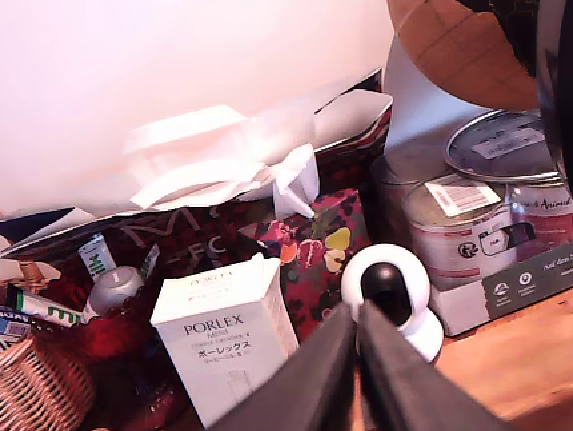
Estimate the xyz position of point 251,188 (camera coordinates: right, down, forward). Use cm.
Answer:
(-2.8, -2.1, 47.9)

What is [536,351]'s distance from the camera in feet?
1.644

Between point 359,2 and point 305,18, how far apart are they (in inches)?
2.47

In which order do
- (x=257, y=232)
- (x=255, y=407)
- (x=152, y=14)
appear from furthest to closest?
(x=152, y=14) → (x=257, y=232) → (x=255, y=407)

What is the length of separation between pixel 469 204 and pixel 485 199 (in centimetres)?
1.4

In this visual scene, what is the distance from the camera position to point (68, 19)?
0.626 m

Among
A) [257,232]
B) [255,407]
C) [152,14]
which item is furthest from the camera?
[152,14]

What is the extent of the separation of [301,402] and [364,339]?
2.6 cm

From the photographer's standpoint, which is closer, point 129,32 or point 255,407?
point 255,407

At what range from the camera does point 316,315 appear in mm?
528

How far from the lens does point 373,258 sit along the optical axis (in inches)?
19.51

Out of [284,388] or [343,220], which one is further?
[343,220]

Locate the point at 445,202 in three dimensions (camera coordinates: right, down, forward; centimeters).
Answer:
(13.7, -1.1, 51.3)

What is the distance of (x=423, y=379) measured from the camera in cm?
9.5

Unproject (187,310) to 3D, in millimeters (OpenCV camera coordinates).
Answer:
(-67, 64, 422)

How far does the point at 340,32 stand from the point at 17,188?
1.326 ft

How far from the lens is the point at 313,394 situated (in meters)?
0.092

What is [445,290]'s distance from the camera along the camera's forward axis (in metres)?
0.530

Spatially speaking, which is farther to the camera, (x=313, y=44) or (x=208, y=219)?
(x=313, y=44)

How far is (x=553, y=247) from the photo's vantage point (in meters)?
0.526

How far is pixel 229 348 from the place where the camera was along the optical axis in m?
0.431

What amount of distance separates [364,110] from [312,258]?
0.456 feet

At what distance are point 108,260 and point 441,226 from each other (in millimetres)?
280
